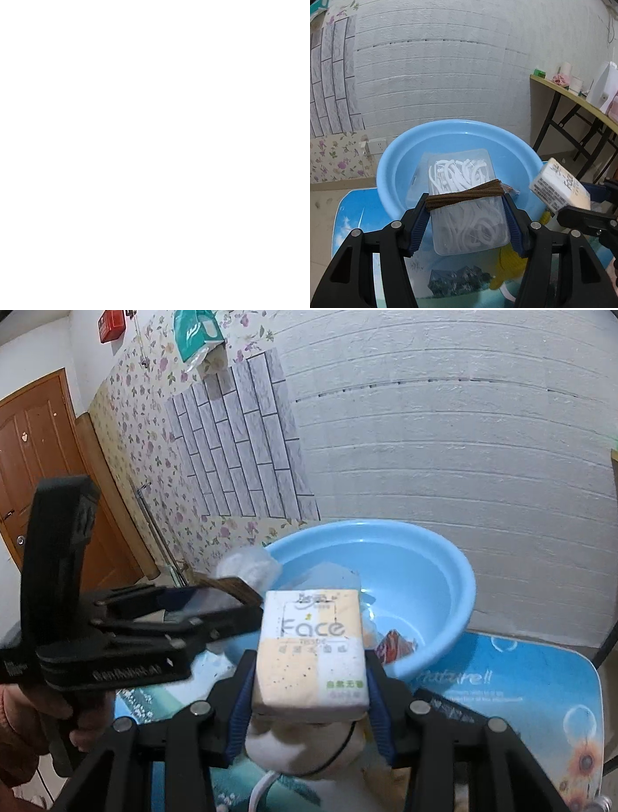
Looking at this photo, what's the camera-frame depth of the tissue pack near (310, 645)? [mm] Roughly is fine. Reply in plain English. I'd estimate 110 mm.
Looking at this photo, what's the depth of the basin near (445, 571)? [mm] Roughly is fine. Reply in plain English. I'd estimate 256 mm.
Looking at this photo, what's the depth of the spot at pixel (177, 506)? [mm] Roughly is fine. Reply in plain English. I'd estimate 1316 mm.
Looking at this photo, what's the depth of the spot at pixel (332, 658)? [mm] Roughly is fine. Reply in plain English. I'd estimate 105 mm.
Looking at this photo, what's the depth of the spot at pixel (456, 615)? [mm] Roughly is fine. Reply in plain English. I'd estimate 176 mm.
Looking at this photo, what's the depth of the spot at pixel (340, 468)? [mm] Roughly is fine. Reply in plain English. I'd estimate 757 mm.
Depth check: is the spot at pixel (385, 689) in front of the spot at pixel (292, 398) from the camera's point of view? yes
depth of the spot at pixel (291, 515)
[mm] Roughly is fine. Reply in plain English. Roughly 962 mm.
